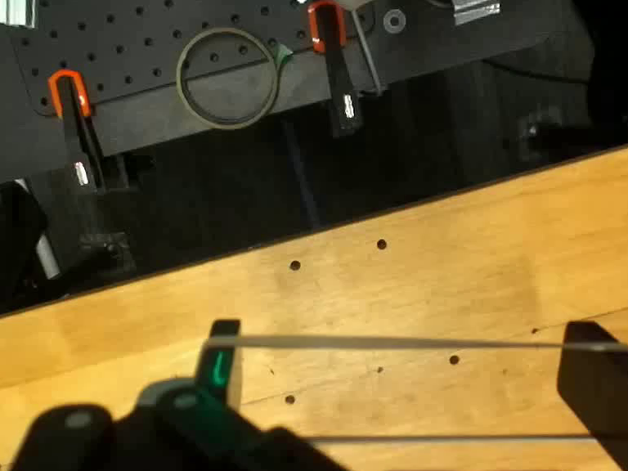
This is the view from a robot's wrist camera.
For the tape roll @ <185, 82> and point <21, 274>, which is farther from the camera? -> point <21, 274>
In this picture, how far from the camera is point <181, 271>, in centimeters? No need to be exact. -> 55 cm
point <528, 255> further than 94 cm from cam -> no
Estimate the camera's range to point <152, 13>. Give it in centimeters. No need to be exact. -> 53 cm
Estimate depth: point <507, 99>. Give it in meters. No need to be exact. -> 1.41 m
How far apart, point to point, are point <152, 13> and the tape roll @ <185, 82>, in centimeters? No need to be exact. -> 6 cm
